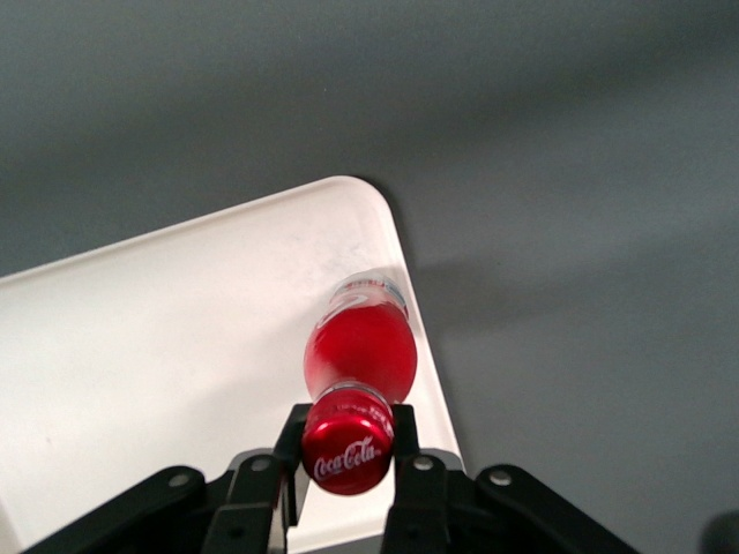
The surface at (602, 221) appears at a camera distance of 30.2 centimeters.
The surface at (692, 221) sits 30.1 centimeters from the camera.
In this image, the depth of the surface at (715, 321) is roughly 31.2 centimeters.
